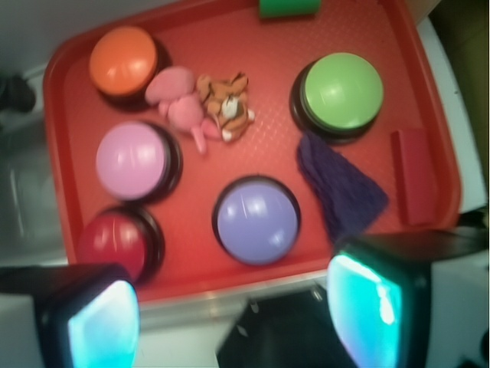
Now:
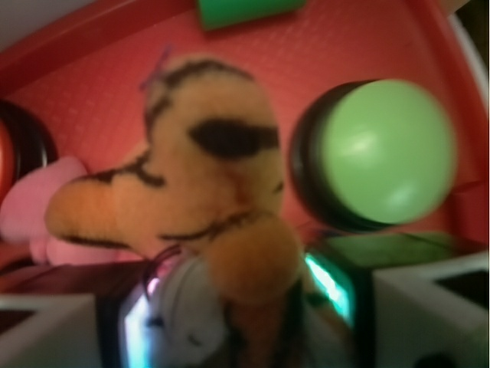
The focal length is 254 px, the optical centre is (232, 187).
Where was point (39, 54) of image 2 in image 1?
[170, 16]
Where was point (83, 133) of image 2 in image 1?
[185, 62]
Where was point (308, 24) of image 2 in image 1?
[321, 22]
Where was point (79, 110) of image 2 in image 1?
[185, 50]
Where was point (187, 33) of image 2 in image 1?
[250, 18]
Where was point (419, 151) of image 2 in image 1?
[362, 91]
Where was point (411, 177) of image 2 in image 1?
[354, 103]
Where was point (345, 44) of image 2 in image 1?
[341, 36]
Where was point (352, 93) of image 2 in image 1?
[329, 56]
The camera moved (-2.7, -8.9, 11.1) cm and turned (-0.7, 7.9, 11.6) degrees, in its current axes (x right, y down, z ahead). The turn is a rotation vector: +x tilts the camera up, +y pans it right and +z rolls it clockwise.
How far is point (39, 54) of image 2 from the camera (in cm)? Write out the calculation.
In image 1: (170, 16)
Lens distortion: too large to triangulate
Depth by eye: about 13.1 cm
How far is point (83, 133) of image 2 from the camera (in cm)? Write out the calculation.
In image 1: (185, 62)
Lens distortion: small
With the camera's turn undone = (185, 62) rotated by (0.7, -7.9, -11.6) degrees = (121, 69)
Disparity in y = 69 - 133 = -64 px
Pixels from centre = 69 - 187 = -118 px
Depth = (focal length * move down - pixels from centre * move ahead) / disparity = (254 * (-8.9) - (-118) * 11.1) / (-64) = (-2260.6 - (-1309.8)) / (-64) = -950.8 / (-64) = 14.9 cm
